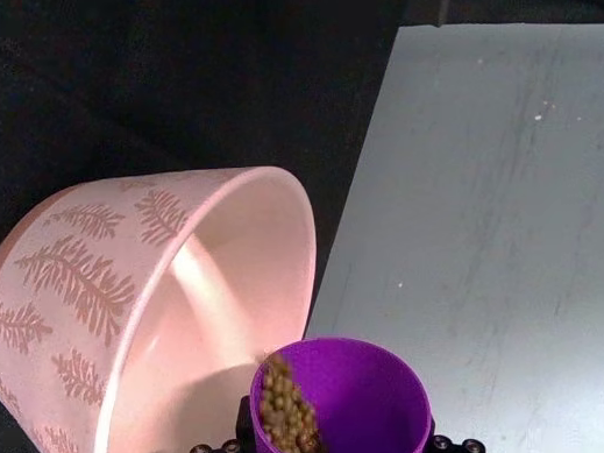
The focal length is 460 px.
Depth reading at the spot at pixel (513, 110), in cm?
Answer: 74.8 cm
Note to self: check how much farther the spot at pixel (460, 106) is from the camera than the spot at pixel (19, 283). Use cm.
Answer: 63.8 cm
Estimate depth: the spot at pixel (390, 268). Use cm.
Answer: 75.7 cm
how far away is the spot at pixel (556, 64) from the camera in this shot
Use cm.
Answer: 74.4 cm
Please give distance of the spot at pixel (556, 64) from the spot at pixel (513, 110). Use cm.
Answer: 9.8 cm
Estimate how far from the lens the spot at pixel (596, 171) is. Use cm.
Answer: 69.3 cm
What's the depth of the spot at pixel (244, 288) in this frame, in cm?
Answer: 22.8 cm
